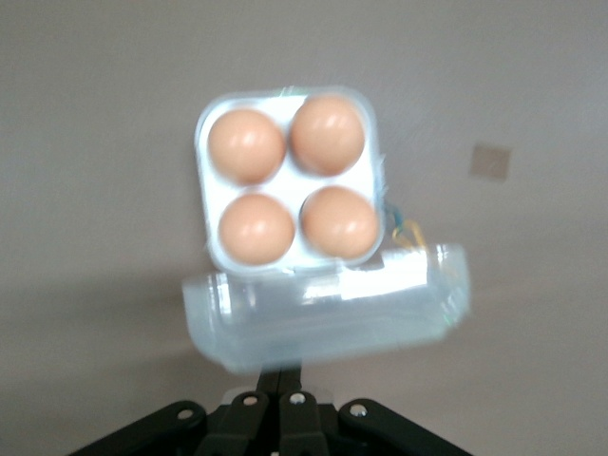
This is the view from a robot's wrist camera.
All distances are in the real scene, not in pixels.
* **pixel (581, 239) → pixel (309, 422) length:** 27.1 centimetres
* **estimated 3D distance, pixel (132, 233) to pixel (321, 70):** 15.8 centimetres
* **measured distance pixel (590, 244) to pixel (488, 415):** 14.9 centimetres
